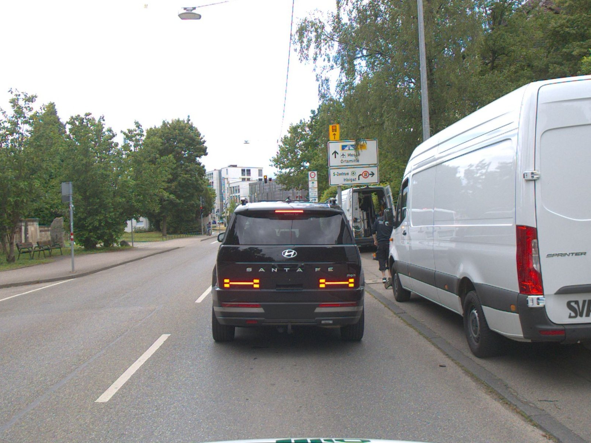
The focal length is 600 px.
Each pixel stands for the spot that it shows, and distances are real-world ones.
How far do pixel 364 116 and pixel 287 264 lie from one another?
17.4m

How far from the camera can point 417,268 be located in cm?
920

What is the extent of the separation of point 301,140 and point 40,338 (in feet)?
187

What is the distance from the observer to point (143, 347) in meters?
7.14

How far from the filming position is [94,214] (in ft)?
111

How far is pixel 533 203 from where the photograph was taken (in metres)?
5.11

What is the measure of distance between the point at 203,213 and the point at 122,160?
1409 inches

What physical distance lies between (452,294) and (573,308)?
2428 mm

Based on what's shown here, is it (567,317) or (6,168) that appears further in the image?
(6,168)

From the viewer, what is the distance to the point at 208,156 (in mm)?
62440

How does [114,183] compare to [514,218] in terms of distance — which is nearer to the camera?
[514,218]

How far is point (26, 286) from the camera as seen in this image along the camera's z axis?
17040 mm

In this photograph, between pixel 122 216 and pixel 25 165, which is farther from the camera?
pixel 122 216

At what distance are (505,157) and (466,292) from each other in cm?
185

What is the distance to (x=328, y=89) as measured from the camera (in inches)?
971

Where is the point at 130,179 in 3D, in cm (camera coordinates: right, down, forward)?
(-934, -228, 3360)

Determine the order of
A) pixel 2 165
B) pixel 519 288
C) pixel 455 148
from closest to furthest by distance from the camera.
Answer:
pixel 519 288
pixel 455 148
pixel 2 165

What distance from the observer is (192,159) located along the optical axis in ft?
197

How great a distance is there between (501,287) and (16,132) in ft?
69.3

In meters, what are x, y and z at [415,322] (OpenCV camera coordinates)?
(1.78, 1.43, 8.84)

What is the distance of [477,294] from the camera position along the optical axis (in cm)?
646

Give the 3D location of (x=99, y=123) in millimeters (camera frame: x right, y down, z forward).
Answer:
(-11921, -5679, 36118)

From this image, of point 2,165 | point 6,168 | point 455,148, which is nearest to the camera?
point 455,148
